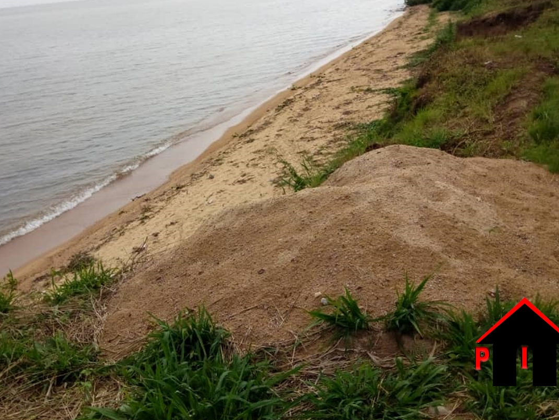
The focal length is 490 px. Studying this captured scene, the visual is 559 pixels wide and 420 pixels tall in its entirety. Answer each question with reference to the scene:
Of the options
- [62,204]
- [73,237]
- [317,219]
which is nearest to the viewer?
[317,219]

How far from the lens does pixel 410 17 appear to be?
28.3 metres

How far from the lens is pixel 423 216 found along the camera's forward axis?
11.5 feet

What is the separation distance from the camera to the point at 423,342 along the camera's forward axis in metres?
2.61

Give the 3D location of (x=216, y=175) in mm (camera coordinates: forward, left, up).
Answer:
(9160, 1167, 643)

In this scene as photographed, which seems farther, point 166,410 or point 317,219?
point 317,219

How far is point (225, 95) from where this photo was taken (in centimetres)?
1799

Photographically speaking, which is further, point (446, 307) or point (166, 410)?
point (446, 307)

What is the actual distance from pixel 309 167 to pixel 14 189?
7031 millimetres

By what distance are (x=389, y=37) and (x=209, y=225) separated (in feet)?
65.2

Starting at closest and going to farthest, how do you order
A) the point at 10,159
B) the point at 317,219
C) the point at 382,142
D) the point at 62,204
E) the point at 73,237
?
the point at 317,219
the point at 382,142
the point at 73,237
the point at 62,204
the point at 10,159

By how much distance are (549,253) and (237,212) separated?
7.74ft

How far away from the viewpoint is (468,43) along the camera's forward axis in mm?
11319

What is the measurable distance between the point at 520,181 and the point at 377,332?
8.38 feet

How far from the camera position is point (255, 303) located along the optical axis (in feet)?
10.0

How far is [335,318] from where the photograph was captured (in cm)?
273

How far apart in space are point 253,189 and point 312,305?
4821mm

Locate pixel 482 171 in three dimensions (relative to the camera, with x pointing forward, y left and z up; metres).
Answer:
(4.59, -1.87, 0.35)

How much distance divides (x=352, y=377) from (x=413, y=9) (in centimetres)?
3553

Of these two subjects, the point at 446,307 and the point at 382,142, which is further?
the point at 382,142

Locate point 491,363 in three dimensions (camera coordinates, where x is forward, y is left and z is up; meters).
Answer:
(2.43, -1.03, -0.74)

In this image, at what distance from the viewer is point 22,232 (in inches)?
350

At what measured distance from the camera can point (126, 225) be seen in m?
7.83
